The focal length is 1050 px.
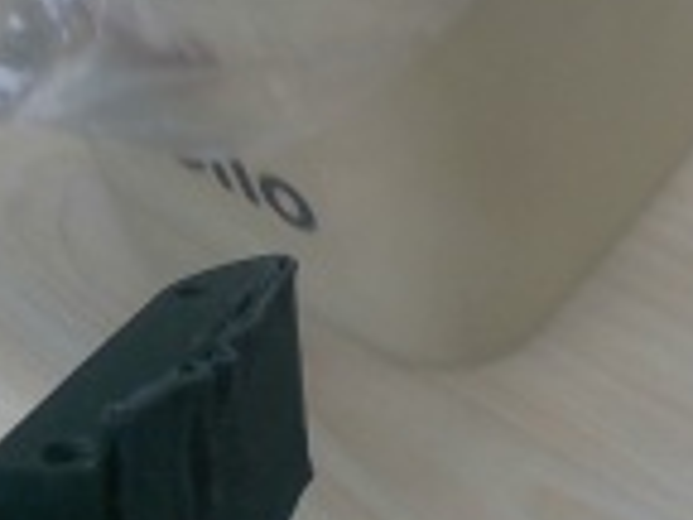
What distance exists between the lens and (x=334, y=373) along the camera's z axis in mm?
256

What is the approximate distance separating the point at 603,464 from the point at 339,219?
80mm

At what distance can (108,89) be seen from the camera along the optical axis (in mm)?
200

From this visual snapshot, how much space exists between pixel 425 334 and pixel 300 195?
0.044 meters

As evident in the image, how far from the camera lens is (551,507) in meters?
0.225

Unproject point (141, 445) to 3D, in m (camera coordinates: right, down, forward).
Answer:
(-0.012, 0.012, 0.072)

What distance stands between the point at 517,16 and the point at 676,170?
4.87 inches

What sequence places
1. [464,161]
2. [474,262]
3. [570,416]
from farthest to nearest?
[570,416] → [474,262] → [464,161]

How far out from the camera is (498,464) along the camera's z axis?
9.21 inches

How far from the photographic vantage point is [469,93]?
0.179 metres

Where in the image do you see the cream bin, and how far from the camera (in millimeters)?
(526, 69), 184 millimeters

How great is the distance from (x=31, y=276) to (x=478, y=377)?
0.118m

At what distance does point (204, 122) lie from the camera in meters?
0.196

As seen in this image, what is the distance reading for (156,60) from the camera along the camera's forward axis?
192mm

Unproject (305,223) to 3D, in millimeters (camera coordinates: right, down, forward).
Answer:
(-7, -8, 231)

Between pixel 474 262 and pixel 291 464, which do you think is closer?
pixel 291 464

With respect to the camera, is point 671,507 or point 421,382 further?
point 421,382

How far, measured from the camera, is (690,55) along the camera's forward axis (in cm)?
24.3
